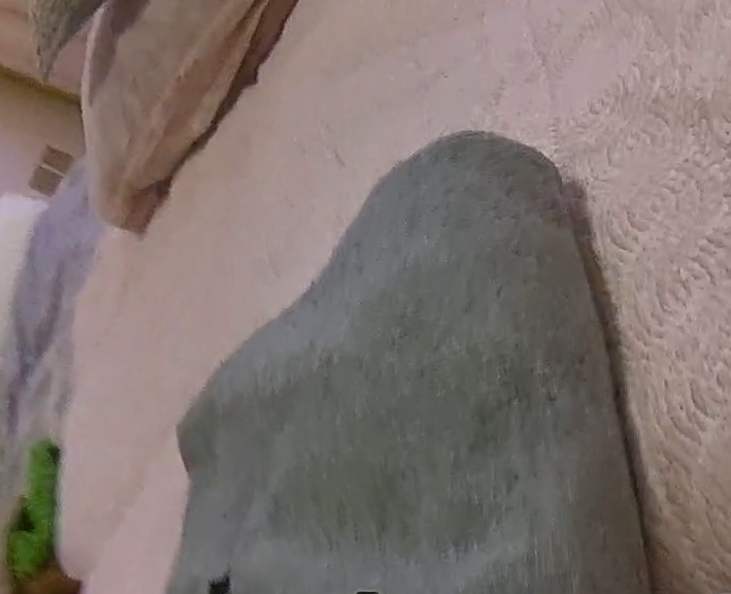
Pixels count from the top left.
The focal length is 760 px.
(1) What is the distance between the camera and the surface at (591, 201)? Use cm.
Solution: That's 20.4cm.
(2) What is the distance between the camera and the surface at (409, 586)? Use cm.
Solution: That's 15.9cm.
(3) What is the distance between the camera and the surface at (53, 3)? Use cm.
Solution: That's 75.8cm.
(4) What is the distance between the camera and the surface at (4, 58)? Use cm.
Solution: That's 194.4cm.
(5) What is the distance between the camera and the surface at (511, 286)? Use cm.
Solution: That's 18.2cm.
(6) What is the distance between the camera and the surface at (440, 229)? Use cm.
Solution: That's 21.0cm.
